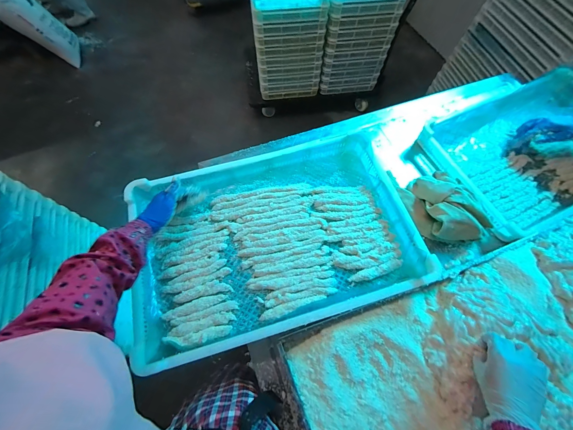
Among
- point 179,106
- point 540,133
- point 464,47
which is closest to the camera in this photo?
point 540,133

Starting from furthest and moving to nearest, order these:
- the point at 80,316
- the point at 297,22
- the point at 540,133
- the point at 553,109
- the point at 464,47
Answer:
the point at 464,47 > the point at 297,22 > the point at 553,109 > the point at 540,133 > the point at 80,316

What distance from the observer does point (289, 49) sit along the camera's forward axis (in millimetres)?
1459

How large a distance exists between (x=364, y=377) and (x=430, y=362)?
0.411 feet

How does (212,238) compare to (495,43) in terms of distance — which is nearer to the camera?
(212,238)

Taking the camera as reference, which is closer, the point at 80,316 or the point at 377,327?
the point at 80,316

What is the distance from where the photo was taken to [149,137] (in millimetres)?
1915

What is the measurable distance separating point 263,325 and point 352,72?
171.5cm

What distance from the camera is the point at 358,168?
25.23 inches

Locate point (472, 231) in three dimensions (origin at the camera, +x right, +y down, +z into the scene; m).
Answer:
(0.433, 0.039, 0.578)

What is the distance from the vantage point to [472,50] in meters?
1.498

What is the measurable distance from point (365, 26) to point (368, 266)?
1490 mm

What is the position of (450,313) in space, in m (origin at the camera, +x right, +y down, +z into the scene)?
(0.319, 0.191, 0.483)

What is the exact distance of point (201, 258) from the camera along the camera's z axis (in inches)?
20.99

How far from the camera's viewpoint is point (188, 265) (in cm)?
52.5

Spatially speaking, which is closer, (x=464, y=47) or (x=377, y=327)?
(x=377, y=327)

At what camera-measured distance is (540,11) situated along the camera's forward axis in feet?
3.892

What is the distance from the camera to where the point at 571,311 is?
1.563 ft

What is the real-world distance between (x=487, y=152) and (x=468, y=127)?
97 mm

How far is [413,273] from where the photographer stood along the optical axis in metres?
0.513

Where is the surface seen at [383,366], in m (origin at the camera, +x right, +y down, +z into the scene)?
(0.186, 0.292, 0.478)

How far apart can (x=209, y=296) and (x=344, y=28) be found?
158.3 cm

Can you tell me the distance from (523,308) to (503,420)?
0.771ft
